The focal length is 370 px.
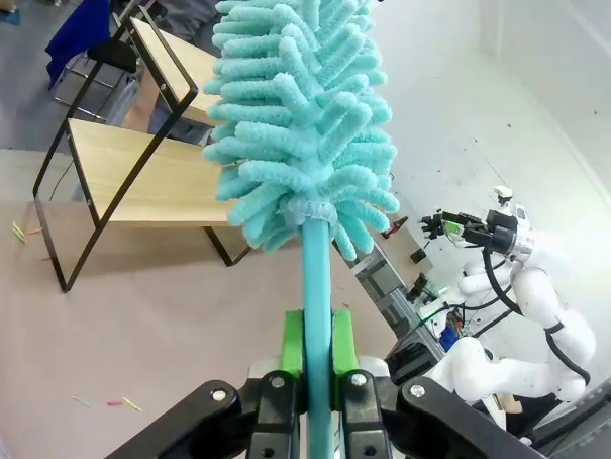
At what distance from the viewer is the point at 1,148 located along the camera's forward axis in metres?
1.296

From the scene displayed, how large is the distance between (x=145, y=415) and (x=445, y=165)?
3438 mm

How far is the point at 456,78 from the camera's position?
123.81 inches

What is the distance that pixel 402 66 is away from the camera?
9.567 ft

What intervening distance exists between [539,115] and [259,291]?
3.251 meters

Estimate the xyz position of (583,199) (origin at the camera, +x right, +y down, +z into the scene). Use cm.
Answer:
(257.0, -29.5, 271.1)

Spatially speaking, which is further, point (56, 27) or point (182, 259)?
point (56, 27)

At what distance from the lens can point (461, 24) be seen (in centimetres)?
254.3

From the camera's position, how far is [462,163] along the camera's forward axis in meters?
3.278

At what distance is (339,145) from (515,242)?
2.490ft

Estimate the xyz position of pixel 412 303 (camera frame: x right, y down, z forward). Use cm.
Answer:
(65.2, 45.1, 213.9)

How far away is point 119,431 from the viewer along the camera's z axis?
38.9 cm

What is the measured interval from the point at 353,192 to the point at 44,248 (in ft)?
1.768

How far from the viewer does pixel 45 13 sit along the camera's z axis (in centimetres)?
213.3

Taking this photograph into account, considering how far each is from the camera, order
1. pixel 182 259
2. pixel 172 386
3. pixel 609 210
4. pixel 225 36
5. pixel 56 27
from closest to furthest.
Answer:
pixel 225 36 → pixel 172 386 → pixel 182 259 → pixel 56 27 → pixel 609 210

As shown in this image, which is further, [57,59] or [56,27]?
[56,27]

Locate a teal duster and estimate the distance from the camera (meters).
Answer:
(303,123), 0.128 meters

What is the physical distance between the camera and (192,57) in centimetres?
45.5
